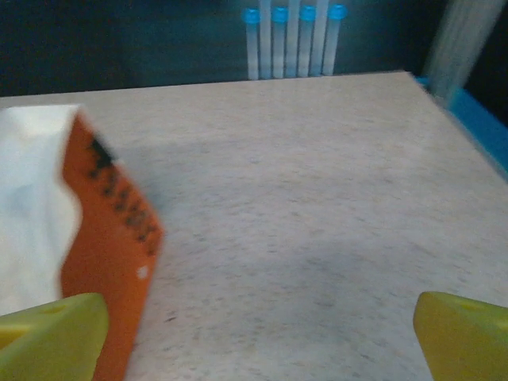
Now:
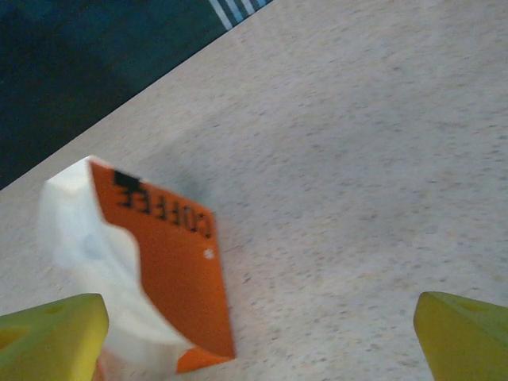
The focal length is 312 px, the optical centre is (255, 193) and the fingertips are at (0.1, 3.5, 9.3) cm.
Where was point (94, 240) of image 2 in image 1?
[30, 193]
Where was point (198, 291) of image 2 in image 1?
[112, 311]
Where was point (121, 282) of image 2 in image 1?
[33, 255]
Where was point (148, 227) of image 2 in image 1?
[99, 209]
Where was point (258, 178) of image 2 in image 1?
[226, 218]
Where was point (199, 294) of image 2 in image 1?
[112, 315]
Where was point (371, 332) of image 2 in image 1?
out of view
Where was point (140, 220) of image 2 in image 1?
[96, 198]
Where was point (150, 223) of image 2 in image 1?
[103, 207]
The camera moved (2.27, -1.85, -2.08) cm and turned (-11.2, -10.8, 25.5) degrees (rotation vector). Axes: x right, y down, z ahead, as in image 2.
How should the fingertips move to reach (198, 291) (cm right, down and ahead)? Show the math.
Match in image 1: (112, 311)
Lens distortion: small
Without the rotation = (112, 311) rotated by (11.2, 10.8, -25.5) degrees = (227, 275)
Disparity in x = 227 - 198 = 29 px
Pixels from centre = 227 - 255 = -28 px
Depth = (focal length * move right - pixels from centre * move ahead) / disparity = (312 * 2.27 - (-28) * (-2.08)) / 29 = (708.24 - 58.24) / 29 = 650 / 29 = 22.4 cm
Right of the camera = (x - centre x) * depth / focal length = (198 - 255) * 22.4 / 312 = -4.1 cm
Down from the camera = (y - centre y) * depth / focal length = (291 - 193) * 22.4 / 312 = 7.0 cm
Offset = (right, down, depth) - fingertips = (-4.1, 7.0, 22.4) - (0.1, 3.5, 9.3) = (-4.2, 3.5, 13.1) cm
Is that point where the fingertips would close? no
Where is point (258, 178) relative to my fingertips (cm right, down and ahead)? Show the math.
Match in image 1: (226, 218)
Lens distortion: small
Without the rotation = (226, 218) rotated by (11.2, 10.8, -25.5) degrees = (283, 156)
Disparity in x = 283 - 258 = 25 px
Pixels from centre = 283 - 255 = 28 px
Depth = (focal length * move right - pixels from centre * move ahead) / disparity = (312 * 2.27 - 28 * (-2.08)) / 25 = (708.24 - (-58.24)) / 25 = 766.48 / 25 = 30.7 cm
Right of the camera = (x - centre x) * depth / focal length = (258 - 255) * 30.7 / 312 = 0.3 cm
Down from the camera = (y - centre y) * depth / focal length = (178 - 193) * 30.7 / 312 = -1.5 cm
Offset = (right, down, depth) - fingertips = (0.3, -1.5, 30.7) - (0.1, 3.5, 9.3) = (0.2, -5.0, 21.4) cm
Is that point where the fingertips would close? no
